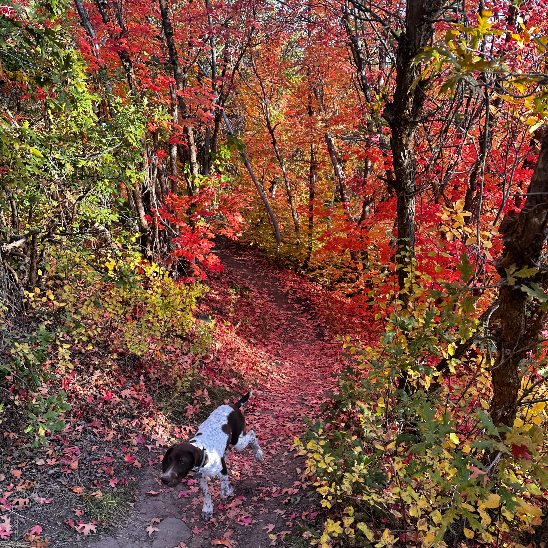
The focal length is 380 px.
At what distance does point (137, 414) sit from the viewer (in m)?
6.01

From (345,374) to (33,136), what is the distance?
4746 millimetres

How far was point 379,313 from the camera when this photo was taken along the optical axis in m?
4.12

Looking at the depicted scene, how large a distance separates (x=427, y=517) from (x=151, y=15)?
46.8 feet

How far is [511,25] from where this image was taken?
6.80 m

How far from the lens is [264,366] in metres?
10.1

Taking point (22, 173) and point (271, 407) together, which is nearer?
point (22, 173)

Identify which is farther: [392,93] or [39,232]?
[392,93]

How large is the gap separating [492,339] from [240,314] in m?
10.5

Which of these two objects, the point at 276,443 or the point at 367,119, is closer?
the point at 276,443

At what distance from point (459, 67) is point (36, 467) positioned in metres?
5.67

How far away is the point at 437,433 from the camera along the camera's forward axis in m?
2.56

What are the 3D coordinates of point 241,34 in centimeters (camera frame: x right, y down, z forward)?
(-91, -681, 1084)

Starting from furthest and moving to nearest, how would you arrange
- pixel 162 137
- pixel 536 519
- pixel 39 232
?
pixel 162 137 > pixel 39 232 > pixel 536 519

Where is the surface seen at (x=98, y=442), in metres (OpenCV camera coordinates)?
(-2.39, 2.30, 5.19)

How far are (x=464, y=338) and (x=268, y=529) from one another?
10.6 feet

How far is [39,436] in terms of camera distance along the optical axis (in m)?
4.21

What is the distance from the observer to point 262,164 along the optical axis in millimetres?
19438

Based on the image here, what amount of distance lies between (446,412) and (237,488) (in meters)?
3.64

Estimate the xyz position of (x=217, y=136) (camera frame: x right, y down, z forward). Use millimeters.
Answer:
(-1791, -4336, 12062)

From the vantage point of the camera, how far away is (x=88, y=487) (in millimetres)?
4539

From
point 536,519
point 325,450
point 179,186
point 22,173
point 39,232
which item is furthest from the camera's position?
point 179,186

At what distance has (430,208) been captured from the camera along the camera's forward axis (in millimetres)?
7098
